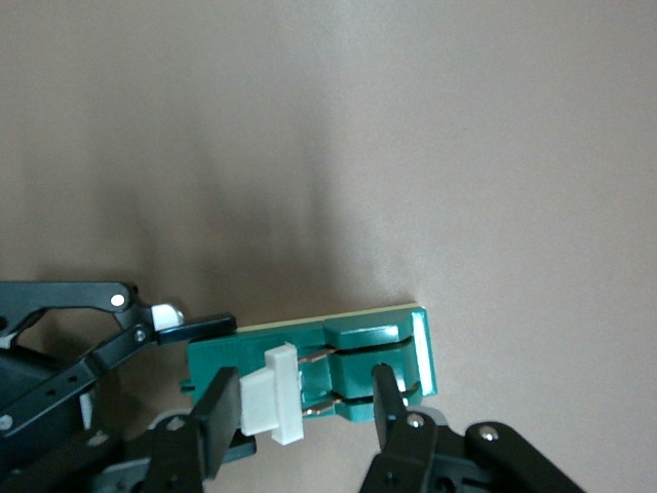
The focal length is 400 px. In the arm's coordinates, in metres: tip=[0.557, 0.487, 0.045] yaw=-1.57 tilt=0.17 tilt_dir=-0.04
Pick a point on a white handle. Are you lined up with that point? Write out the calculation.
White handle: pixel (272, 395)
Going straight down, the gripper lands at: (305, 390)
Gap right in the picture ≈ -0.012 m
Gap up in the picture ≈ 0.001 m
Picture right, in the arm's axes = (cos(yaw), sin(yaw)) = (cos(-1.57), sin(-1.57)) = (0.001, -1.000)
Picture up, in the arm's axes = (-sin(yaw), cos(yaw)) = (1.000, 0.001)
Move = gap right × picture right + gap up × picture up = -0.012 × (0.001, -1.000) + 0.001 × (1.000, 0.001) = (0.001, 0.012) m
New position = tip + move = (0.557, 0.487) + (0.001, 0.012) = (0.558, 0.499) m
Length of the move = √(0.001² + 0.012²) = 0.012 m
Lined up (within 0.02 m)? 0.012 < 0.02, so yes
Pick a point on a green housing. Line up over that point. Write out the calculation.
Green housing: pixel (359, 366)
Going straight down, the gripper lands at: (305, 390)
Gap right in the picture ≈ 0.024 m
Gap up in the picture ≈ 0.009 m
Picture right, in the arm's axes = (cos(yaw), sin(yaw)) = (cos(-1.57), sin(-1.57)) = (0.001, -1.000)
Picture up, in the arm's axes = (-sin(yaw), cos(yaw)) = (1.000, 0.001)
Move = gap right × picture right + gap up × picture up = 0.024 × (0.001, -1.000) + 0.009 × (1.000, 0.001) = (0.009, -0.024) m
New position = tip + move = (0.557, 0.487) + (0.009, -0.024) = (0.566, 0.463) m
Length of the move = √(0.009² + (-0.024)²) = 0.026 m
Lined up before moving (within 0.02 m)? 0.026 ≥ 0.02, so no
